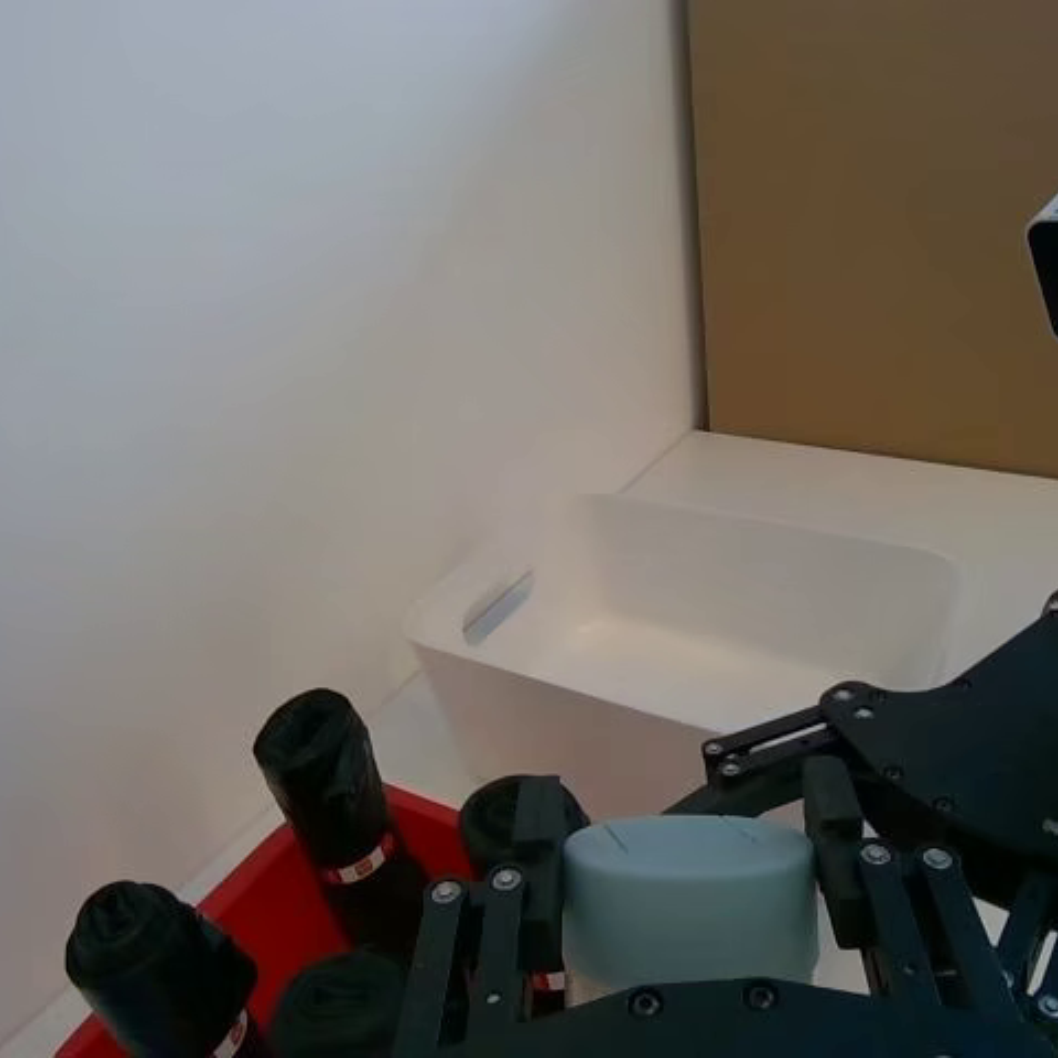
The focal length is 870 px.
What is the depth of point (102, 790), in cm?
45.5
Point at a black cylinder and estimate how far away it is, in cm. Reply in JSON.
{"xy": [164, 979], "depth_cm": 29.7}
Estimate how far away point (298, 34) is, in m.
0.486
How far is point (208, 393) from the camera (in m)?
0.473
